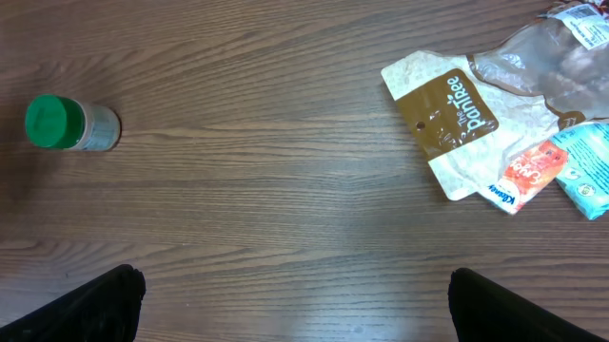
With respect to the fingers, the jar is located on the left.
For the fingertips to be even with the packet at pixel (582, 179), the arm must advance 19.1 centimetres.
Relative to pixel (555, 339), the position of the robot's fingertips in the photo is higher.
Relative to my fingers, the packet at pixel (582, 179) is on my right.
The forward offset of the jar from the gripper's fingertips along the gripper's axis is 28.7 centimetres.
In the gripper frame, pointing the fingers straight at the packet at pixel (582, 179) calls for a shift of 26.6 centimetres to the right and 5.7 centimetres down.
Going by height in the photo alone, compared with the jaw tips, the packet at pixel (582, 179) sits higher.
